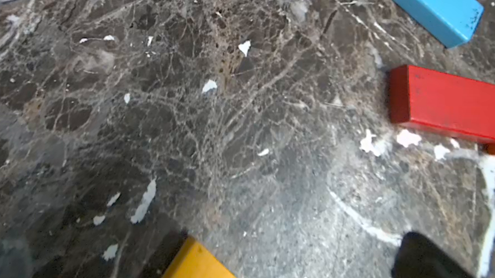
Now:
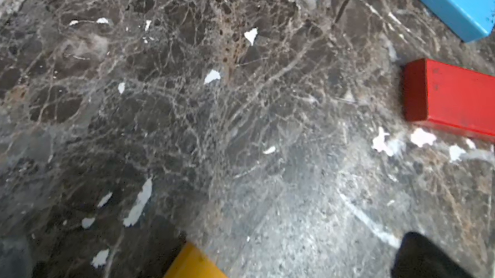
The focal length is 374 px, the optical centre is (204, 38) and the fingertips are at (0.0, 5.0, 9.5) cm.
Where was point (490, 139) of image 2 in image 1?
[473, 138]
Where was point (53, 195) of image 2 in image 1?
[67, 195]
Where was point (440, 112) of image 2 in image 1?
[422, 113]
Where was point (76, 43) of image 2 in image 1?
[86, 58]
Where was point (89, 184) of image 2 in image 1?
[99, 185]
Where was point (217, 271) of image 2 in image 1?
[216, 262]
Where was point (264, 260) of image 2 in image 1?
[260, 253]
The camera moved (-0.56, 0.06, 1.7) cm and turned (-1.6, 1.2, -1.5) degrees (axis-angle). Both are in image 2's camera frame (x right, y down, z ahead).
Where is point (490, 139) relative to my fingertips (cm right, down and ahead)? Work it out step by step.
Match in image 1: (473, 138)
Lens distortion: small
Without the rotation = (473, 138) rotated by (1.6, -1.2, 1.5) degrees = (457, 132)
Shift in x = 457 - 490 = -33 px
Pixels from centre = 457 - 204 = 253 px
Depth = (focal length × move right - pixels from centre × move ahead) / shift = (374 × (-0.56) - 253 × 1.7) / (-33) = (-209.44 - 430.1) / (-33) = -639.54 / (-33) = 19.4 cm
Right of the camera ≈ 14.9 cm
Down from the camera ≈ 4.9 cm
Offset = (right, down, depth) - fingertips = (14.9, 4.9, 19.4) - (0.0, 5.0, 9.5) = (14.9, -0.1, 9.9) cm
Is that point where the fingertips would close? no
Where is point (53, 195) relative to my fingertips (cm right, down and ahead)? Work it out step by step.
Match in image 1: (67, 195)
Lens distortion: small
Without the rotation = (67, 195) rotated by (1.6, -1.2, 1.5) degrees = (56, 180)
Shift in y = 180 - 195 = -15 px
Pixels from centre = 180 - 38 = 142 px
Depth = (focal length × move down - pixels from centre × move ahead) / shift = (374 × 0.06 - 142 × 1.7) / (-15) = (22.44 - 241.4) / (-15) = -218.96 / (-15) = 14.6 cm
Right of the camera ≈ -5.9 cm
Down from the camera ≈ 5.7 cm
Offset = (right, down, depth) - fingertips = (-5.9, 5.7, 14.6) - (0.0, 5.0, 9.5) = (-5.9, 0.7, 5.1) cm
Is that point where the fingertips would close? no
